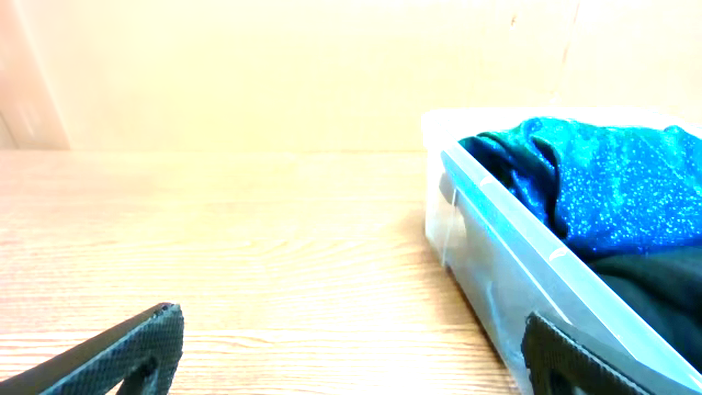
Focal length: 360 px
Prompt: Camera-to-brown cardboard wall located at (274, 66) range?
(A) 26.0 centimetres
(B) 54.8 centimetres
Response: (B)

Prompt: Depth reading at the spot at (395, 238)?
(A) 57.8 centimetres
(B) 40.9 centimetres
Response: (B)

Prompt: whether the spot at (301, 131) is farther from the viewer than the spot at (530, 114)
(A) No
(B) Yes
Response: (B)

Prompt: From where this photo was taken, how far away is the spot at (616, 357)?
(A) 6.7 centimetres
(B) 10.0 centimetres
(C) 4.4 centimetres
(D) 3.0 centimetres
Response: (A)

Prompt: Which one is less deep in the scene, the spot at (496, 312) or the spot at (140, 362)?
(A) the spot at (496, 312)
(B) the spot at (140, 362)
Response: (B)

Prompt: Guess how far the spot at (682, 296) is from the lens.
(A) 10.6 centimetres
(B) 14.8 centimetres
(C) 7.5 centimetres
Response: (B)

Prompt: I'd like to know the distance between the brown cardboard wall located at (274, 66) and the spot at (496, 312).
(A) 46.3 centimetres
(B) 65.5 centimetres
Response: (A)

